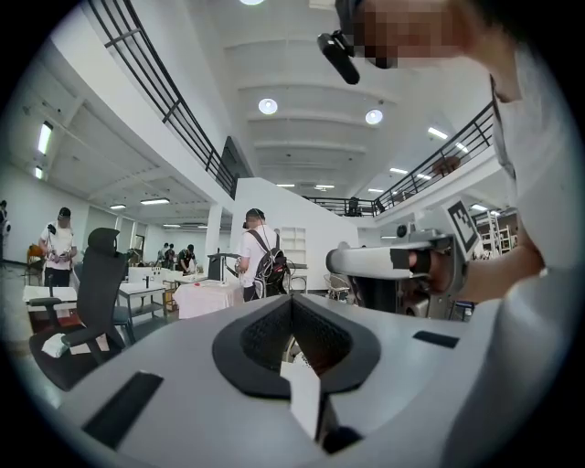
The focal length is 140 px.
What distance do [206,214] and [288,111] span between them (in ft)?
14.736

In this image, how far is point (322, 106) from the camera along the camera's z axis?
3495 mm

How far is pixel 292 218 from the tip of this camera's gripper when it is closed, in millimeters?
3774

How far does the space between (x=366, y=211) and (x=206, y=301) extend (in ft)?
21.455

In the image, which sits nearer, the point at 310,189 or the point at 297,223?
the point at 297,223

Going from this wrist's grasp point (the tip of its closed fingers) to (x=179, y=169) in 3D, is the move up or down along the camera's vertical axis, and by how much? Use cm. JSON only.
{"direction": "up", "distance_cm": 100.4}

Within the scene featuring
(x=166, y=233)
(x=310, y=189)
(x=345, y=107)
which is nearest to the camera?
(x=345, y=107)

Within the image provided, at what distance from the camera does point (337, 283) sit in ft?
7.462

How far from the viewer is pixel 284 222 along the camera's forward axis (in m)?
3.816

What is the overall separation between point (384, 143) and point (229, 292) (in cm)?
675.9

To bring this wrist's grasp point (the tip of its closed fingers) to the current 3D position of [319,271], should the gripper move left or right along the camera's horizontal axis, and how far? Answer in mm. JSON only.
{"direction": "right", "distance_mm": 769}

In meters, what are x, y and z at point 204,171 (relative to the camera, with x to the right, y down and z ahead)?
(-1.707, -1.164, 2.358)

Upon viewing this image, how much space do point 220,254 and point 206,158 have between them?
2.231 metres

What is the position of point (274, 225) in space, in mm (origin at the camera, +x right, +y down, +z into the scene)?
(-433, -127, 3782)

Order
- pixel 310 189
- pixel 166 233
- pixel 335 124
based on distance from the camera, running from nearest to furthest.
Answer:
pixel 335 124 < pixel 166 233 < pixel 310 189

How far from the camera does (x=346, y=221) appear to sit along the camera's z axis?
3.983 meters

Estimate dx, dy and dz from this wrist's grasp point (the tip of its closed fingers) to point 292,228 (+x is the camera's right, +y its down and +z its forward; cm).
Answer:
(4.0, -10.4, 368.1)

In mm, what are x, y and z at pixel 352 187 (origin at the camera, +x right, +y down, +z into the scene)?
(3601, -2445, 7414)

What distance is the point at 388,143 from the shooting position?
420.8 cm

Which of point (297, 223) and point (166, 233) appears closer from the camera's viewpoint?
point (297, 223)

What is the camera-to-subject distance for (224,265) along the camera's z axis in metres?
2.387

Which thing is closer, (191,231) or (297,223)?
(297,223)

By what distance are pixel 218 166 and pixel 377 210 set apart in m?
6.352

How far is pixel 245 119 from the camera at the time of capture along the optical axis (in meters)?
3.873

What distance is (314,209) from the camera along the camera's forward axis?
3.982 meters

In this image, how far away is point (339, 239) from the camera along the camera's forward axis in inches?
150.61

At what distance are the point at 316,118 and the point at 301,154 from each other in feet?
5.857
